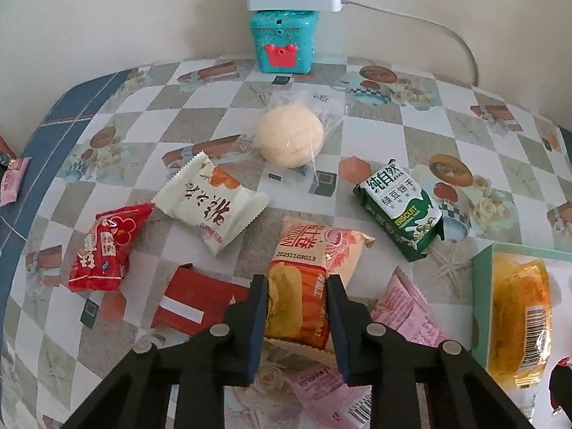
Operator: Which sits closer to the frame's right border: the orange packet seen at (304,264) or the white packet seen at (212,205)?
Robot: The orange packet.
Operator: Suppose a depth sensor read the orange packet seen at (304,264) as exactly as far away as the round bun, and the reading for the round bun was accurate. Was the reading for the orange packet seen at (304,264) too low or too high?
Robot: Too high.
Operator: If you subtract the horizontal image position of the white packet seen at (212,205) from that of the orange packet seen at (304,264), measured from the left edge, is the result positive?
Robot: Yes.
Operator: Would it be correct to say the orange packet seen at (304,264) sits farther from the lens than the round bun?
Robot: No.
